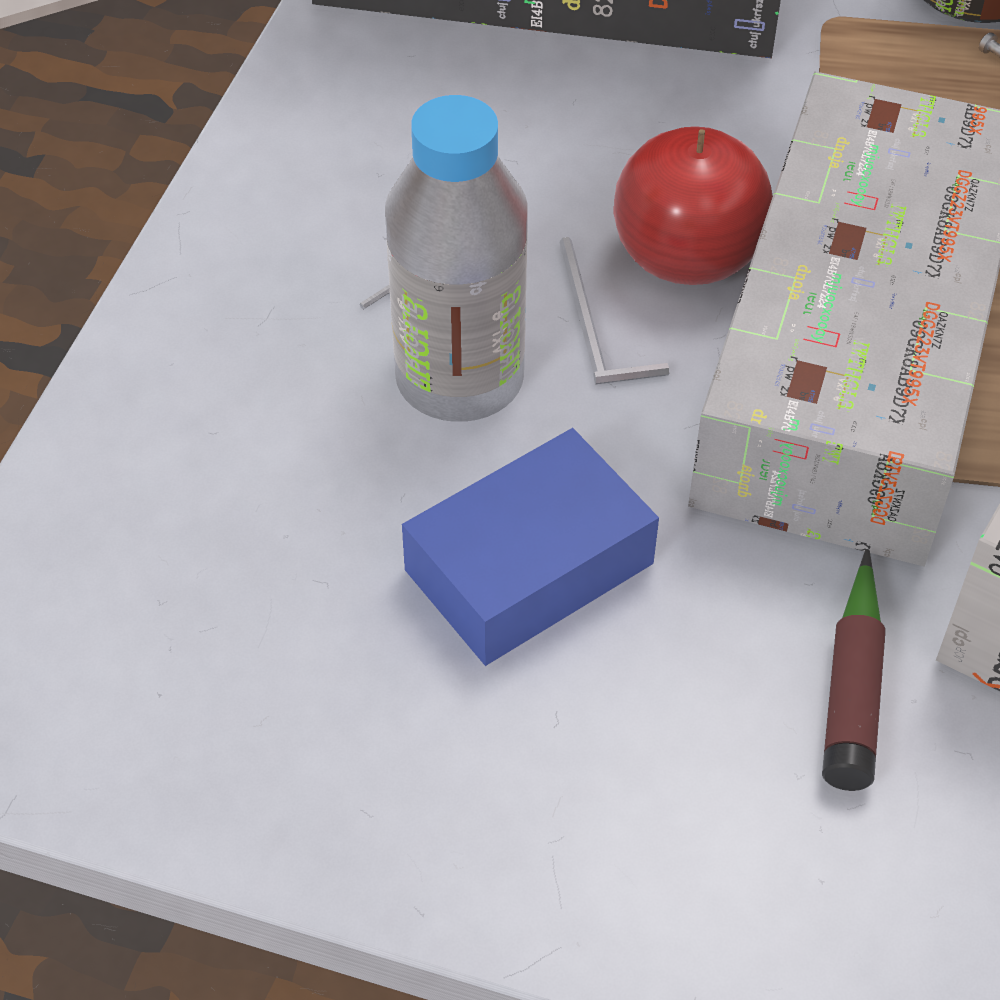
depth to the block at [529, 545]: 25.8 inches
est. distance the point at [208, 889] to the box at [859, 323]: 12.1 inches
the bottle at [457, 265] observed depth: 25.9 inches
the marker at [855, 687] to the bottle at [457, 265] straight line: 8.0 inches
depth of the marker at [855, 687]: 25.0 inches
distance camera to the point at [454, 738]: 25.2 inches
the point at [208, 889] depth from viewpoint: 23.9 inches
